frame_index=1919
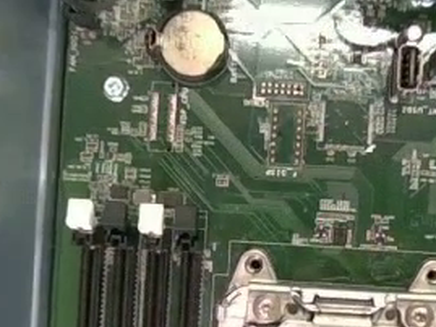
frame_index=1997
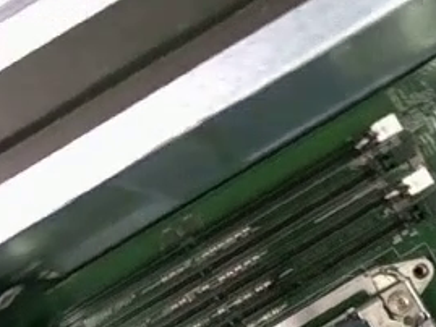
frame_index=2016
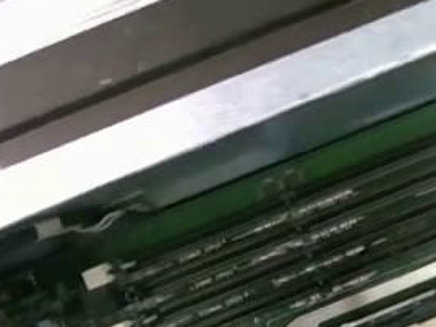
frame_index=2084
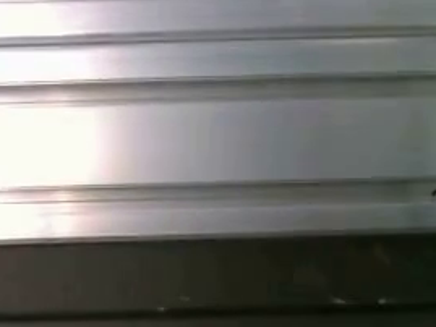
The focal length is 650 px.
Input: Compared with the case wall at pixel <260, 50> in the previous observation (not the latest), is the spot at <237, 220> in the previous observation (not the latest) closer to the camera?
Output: No.
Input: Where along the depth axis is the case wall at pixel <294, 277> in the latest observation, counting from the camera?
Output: 6.9 centimeters.
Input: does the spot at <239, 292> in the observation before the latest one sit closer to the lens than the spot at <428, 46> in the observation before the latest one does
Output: No.
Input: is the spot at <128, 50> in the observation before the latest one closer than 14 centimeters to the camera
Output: Yes.
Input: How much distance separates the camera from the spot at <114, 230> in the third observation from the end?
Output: 22.7 centimeters.
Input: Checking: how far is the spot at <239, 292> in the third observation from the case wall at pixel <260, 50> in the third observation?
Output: 15.7 centimeters.
